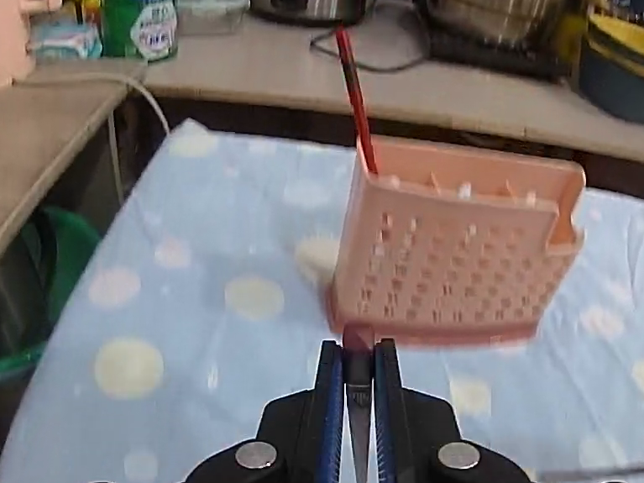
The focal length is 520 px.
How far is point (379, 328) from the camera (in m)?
0.395
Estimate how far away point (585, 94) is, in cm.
90.4
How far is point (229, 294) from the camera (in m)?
0.412
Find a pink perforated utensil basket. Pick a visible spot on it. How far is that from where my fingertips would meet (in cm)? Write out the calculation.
Where the fingertips would meet: at (356, 354), depth ≈ 13.1 cm
Pink perforated utensil basket: at (461, 245), depth ≈ 35.0 cm
Forward = object depth - fingertip depth = 35.0 - 13.1 = 21.9 cm
Right of the fingertips ≈ 7.1 cm
Down from the fingertips ≈ -1.7 cm
Distance = √(forward² + right² + down²) = √(21.9² + 7.1² + (-1.7)²) = 23.1 cm
